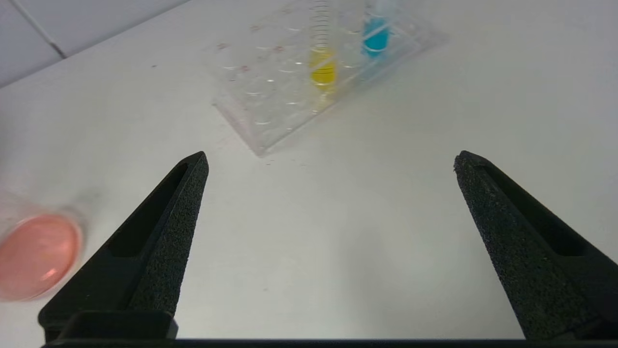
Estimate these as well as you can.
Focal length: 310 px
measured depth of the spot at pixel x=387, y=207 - 29.4 cm
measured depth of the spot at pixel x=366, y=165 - 31.3 cm
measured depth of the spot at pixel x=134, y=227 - 8.0 cm
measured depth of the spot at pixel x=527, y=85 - 36.0 cm
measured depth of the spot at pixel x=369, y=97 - 35.1 cm
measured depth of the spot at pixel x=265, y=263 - 27.0 cm
